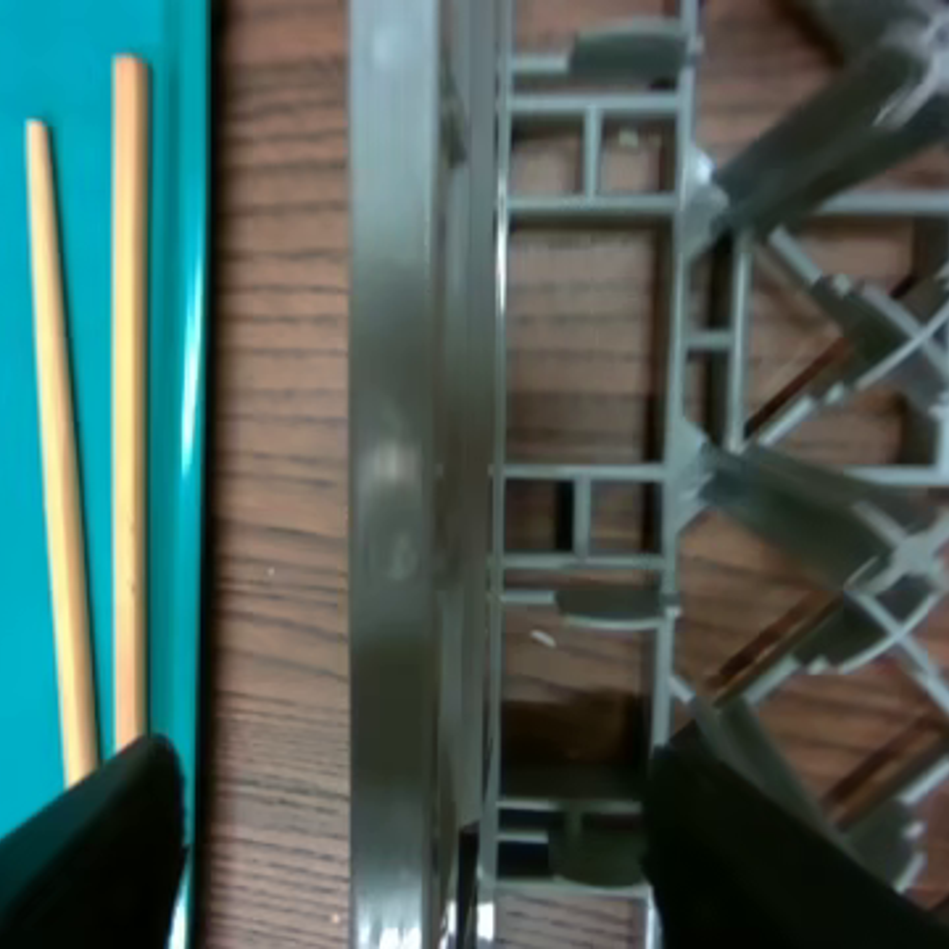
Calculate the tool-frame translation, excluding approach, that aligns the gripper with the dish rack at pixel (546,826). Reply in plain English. To center the dish rack at pixel (546,826) on the tool axis, the gripper moves 2.8 centimeters to the right and 7.5 centimeters down.
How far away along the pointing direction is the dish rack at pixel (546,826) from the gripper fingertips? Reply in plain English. Along the gripper's pointing direction, the dish rack at pixel (546,826) lies ahead of the fingertips by 6.4 centimeters.
